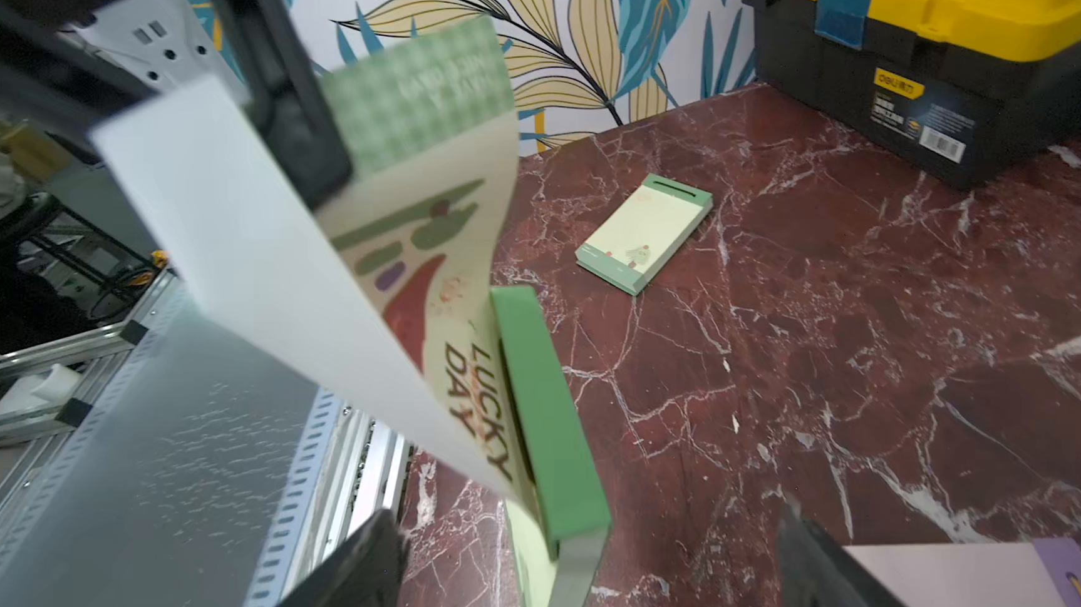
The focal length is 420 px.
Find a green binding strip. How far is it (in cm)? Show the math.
Position in the image: (429, 86)
Endpoints: (338, 127), (504, 62)
Span in pixels = sqrt((504 - 338)**2 + (127 - 62)**2) = 178 px
Real span ~ 2.9 cm
Distance = focal length * real span / span in pixels = 420 * 2.9 / 178 = 6.8 cm
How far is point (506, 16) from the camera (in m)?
0.599
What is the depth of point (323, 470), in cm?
42.1
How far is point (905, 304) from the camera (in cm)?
36.0
